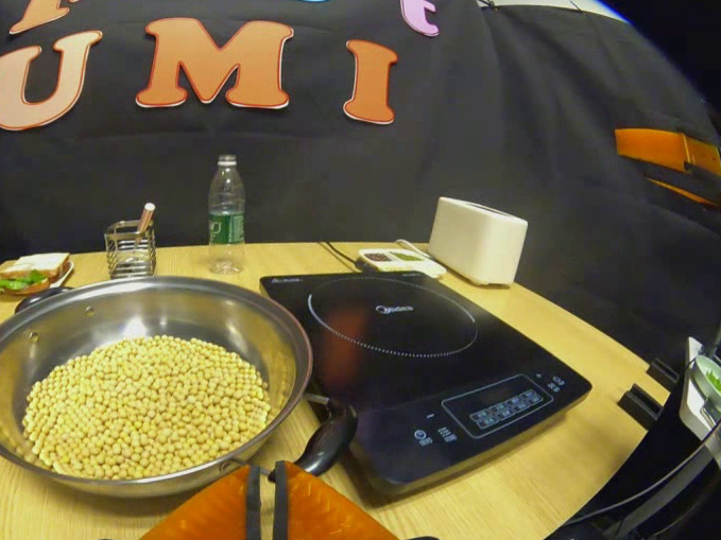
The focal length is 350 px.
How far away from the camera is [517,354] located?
13.20 inches

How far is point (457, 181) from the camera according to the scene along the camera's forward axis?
1067 millimetres

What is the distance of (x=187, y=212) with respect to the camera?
0.748 m

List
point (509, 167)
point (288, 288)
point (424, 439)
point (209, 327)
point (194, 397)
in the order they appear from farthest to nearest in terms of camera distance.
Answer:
1. point (509, 167)
2. point (288, 288)
3. point (209, 327)
4. point (194, 397)
5. point (424, 439)

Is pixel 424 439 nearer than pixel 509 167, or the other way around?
pixel 424 439

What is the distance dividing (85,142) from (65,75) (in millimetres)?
227

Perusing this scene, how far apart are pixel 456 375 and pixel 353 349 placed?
9.9 cm

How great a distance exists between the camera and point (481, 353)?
32.8 cm

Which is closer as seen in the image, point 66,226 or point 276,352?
point 276,352

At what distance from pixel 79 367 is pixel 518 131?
144.2cm

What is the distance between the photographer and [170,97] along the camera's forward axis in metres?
0.617

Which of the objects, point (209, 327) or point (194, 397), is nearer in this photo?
point (194, 397)

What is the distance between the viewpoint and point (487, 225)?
641 millimetres

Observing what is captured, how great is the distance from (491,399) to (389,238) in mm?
820

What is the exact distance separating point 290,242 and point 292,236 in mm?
20

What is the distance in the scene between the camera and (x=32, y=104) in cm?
42.8

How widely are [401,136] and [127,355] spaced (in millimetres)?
926

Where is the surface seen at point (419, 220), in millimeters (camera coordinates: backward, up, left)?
(-1064, 179, -194)

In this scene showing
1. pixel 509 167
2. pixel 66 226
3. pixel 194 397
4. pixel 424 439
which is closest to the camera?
pixel 424 439

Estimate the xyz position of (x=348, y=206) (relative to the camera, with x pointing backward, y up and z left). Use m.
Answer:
(-0.935, 0.200, 0.026)

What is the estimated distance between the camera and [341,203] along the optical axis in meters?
0.923

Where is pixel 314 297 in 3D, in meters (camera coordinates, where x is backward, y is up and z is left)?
(-0.400, -0.037, 0.054)

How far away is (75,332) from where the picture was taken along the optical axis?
24.5 centimetres
